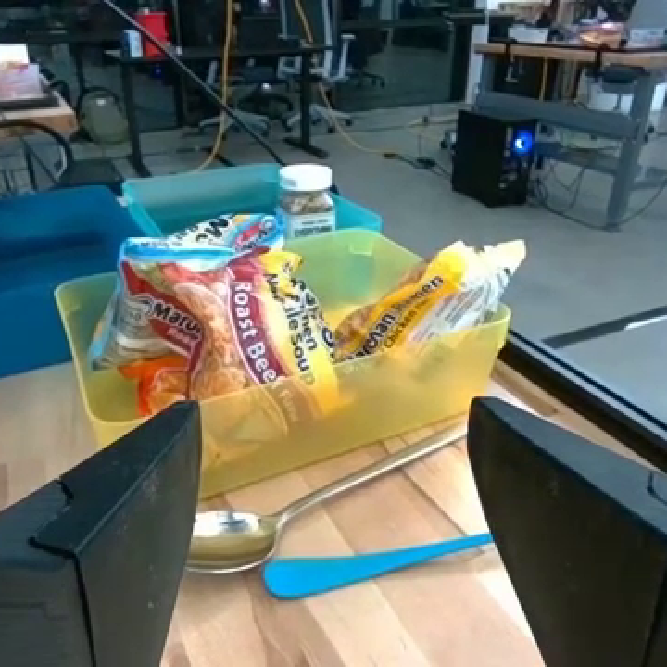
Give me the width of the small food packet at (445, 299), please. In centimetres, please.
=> approx. 4.1 centimetres
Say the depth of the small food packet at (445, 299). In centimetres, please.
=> approx. 33.1 centimetres
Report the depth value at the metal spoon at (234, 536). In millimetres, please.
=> approx. 283 millimetres
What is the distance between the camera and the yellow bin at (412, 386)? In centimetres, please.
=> approx. 34.9 centimetres
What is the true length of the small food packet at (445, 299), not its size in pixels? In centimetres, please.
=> approx. 11.3 centimetres
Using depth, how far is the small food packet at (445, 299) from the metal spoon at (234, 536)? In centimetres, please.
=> approx. 16.6 centimetres
